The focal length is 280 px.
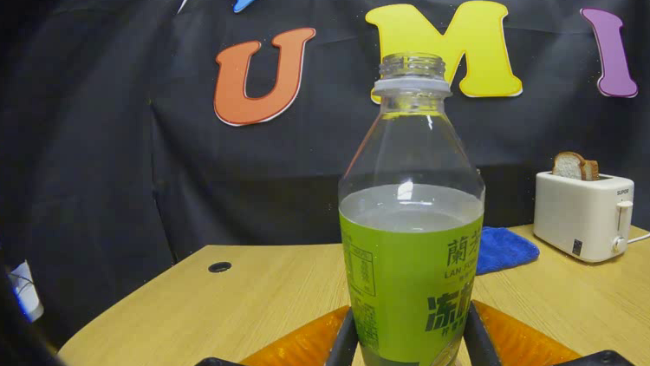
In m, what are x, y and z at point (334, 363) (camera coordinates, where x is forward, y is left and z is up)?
(0.086, 0.002, -0.078)

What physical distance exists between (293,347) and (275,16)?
820 millimetres

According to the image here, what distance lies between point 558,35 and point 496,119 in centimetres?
35.2

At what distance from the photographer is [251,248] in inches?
25.00

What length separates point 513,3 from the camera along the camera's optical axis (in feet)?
1.447

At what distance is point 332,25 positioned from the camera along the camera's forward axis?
0.585 meters

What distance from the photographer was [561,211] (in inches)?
13.66

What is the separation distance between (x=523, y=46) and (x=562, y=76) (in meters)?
0.125

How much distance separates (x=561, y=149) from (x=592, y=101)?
0.609 ft

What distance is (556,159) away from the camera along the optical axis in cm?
41.0

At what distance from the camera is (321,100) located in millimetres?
592

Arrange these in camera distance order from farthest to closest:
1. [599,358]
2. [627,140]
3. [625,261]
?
[627,140] > [625,261] > [599,358]

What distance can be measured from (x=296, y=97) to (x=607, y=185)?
0.640 m

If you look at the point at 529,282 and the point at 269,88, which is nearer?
the point at 529,282

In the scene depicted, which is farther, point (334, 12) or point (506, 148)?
point (334, 12)

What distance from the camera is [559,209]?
352 millimetres

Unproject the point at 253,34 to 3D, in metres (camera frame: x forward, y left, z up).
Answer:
(0.656, 0.233, 0.458)

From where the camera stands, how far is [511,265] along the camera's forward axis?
34.1 centimetres

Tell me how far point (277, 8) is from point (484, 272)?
34.34 inches

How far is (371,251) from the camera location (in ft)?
0.308

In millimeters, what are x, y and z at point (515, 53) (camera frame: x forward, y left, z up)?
(458, -403, 353)

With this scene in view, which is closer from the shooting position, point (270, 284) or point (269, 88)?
point (270, 284)

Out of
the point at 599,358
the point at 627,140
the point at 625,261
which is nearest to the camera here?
the point at 599,358
